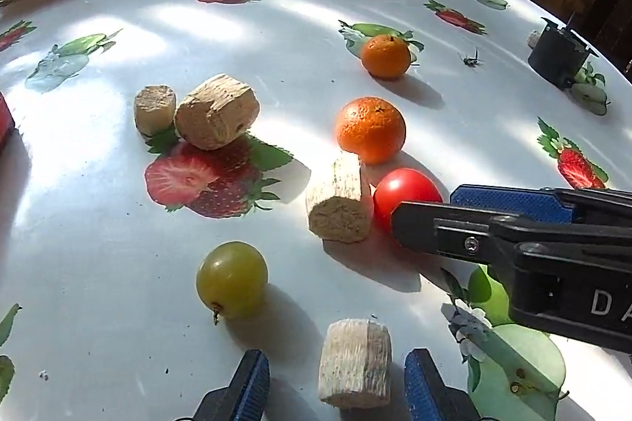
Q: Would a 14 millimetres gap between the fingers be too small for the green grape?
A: yes
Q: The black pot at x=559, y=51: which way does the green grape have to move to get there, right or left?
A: right
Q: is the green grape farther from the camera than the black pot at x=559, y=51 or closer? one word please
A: closer
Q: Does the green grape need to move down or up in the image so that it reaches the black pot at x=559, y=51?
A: up
